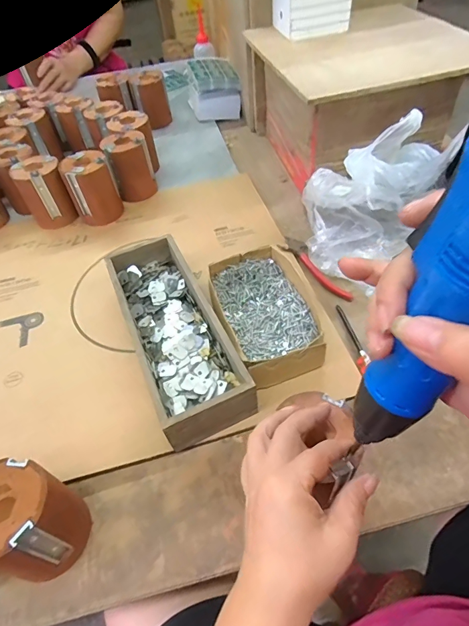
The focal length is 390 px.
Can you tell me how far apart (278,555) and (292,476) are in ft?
0.142

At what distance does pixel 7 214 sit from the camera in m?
0.715

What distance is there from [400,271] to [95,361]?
424 mm

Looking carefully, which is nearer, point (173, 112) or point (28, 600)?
point (28, 600)

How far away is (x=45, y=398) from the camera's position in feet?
1.563

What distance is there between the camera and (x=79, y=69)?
1126 mm

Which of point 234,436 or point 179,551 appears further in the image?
point 234,436

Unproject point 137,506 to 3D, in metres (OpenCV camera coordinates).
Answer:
(-0.099, 0.198, 0.397)

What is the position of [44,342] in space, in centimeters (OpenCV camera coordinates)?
(-25.7, 4.0, 52.4)

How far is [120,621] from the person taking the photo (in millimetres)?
432

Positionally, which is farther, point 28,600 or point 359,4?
point 359,4

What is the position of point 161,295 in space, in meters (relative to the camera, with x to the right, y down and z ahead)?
(-0.101, -0.024, 0.533)

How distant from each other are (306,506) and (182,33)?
2406 mm

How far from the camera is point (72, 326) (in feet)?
1.766

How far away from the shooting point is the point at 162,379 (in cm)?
43.8

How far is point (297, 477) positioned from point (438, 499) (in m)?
0.223

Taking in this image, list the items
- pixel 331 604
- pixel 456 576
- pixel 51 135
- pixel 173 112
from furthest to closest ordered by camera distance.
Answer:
pixel 173 112 → pixel 51 135 → pixel 331 604 → pixel 456 576

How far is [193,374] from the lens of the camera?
431 millimetres

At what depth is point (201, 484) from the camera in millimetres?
402

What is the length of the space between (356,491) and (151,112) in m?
0.870

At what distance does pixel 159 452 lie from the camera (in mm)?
420

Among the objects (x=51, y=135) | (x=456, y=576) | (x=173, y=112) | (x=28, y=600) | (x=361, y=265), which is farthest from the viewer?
(x=173, y=112)

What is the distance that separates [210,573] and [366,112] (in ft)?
2.024
